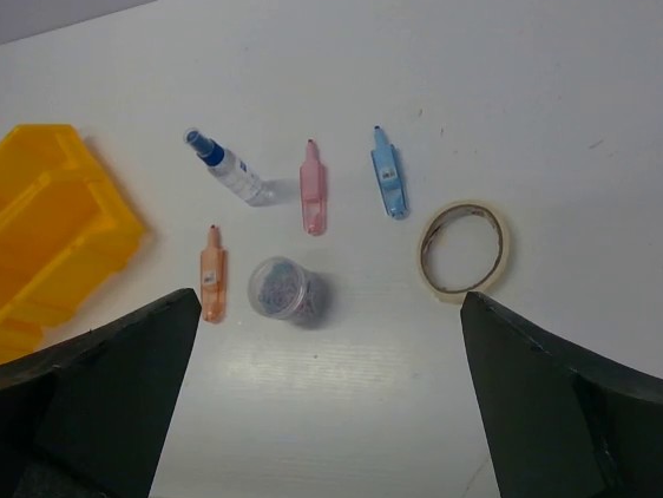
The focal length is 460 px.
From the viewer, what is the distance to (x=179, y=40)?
2.238ft

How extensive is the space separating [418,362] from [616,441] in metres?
0.365

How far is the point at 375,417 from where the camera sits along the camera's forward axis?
0.416 meters

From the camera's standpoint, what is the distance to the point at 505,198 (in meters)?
0.439

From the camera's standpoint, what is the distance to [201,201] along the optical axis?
566 mm

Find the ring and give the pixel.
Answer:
(464, 250)

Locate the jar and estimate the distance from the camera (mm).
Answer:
[283,289], 444 mm

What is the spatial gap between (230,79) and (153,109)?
4.80 inches

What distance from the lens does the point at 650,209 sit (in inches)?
15.43

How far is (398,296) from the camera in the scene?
44.5 centimetres

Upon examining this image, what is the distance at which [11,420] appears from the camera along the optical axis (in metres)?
0.070

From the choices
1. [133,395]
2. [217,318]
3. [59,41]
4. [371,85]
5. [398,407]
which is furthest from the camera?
[59,41]

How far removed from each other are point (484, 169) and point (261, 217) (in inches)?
9.71

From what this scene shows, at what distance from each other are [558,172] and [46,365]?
1.460ft

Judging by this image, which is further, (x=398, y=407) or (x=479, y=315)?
(x=398, y=407)

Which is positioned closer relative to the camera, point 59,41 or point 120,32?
point 120,32

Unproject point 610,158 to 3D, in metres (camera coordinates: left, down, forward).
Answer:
(-0.259, -0.084, 0.418)

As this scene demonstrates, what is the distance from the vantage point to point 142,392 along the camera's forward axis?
113 millimetres

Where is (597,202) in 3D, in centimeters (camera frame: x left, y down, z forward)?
(-24.1, -4.2, 40.9)
